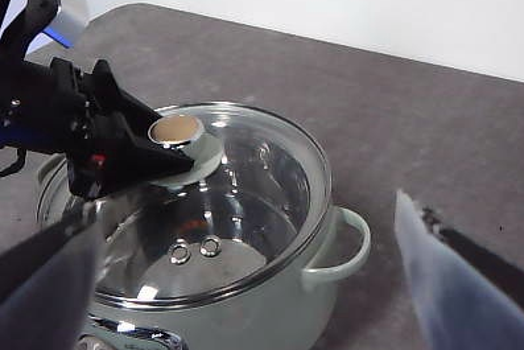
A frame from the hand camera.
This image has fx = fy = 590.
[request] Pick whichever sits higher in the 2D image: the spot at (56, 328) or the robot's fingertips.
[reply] The robot's fingertips are higher in the 2D image.
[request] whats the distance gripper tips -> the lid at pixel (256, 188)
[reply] Close to 42.5 cm.
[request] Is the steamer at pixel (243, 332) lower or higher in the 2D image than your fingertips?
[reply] The steamer at pixel (243, 332) is lower in the 2D image.
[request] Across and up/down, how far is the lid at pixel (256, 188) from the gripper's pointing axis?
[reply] The alignment correction needed for the lid at pixel (256, 188) in the tool frame is 0.4 cm to the right and 20.1 cm down.
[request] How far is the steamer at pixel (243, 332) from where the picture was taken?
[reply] About 40.7 cm.
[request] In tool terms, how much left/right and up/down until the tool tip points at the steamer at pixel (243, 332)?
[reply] The move is 0.6 cm to the left and 21.9 cm down.
